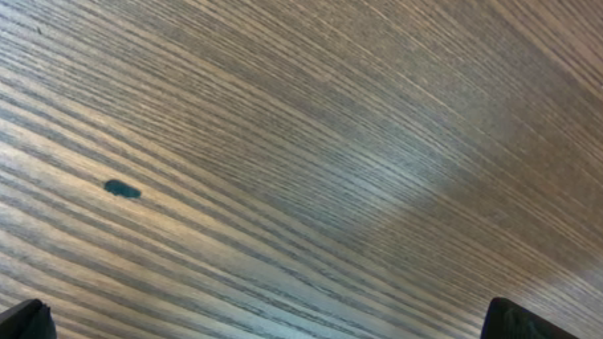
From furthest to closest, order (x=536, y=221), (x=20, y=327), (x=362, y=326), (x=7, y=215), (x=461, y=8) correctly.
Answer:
(x=536, y=221), (x=362, y=326), (x=461, y=8), (x=7, y=215), (x=20, y=327)

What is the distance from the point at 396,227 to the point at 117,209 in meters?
0.12

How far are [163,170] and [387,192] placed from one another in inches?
3.84

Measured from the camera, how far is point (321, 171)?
18.1cm

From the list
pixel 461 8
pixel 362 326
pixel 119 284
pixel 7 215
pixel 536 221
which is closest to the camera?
pixel 7 215

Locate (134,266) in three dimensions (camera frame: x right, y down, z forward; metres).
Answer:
(-0.065, 0.038, 0.162)

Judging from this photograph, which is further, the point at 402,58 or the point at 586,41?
the point at 586,41

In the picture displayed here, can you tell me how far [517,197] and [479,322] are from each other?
70mm

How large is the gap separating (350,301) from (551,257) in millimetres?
121

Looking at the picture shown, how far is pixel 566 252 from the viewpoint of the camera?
24.6cm

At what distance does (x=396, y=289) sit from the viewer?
0.693ft

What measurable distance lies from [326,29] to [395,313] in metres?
0.14

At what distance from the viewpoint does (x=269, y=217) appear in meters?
0.18

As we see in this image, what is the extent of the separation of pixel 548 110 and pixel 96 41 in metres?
0.20

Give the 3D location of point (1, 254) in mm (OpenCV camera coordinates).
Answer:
(-107, 30, 144)

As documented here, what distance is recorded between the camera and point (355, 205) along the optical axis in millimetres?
191

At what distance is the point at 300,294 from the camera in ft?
0.63

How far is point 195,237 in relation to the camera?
0.552 feet

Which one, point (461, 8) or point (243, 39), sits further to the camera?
point (461, 8)

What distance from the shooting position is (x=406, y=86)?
0.606ft

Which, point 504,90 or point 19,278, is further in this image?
point 504,90

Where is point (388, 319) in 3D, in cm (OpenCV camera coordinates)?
(4.2, 7.4, 21.4)

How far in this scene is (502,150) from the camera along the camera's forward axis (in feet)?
0.69
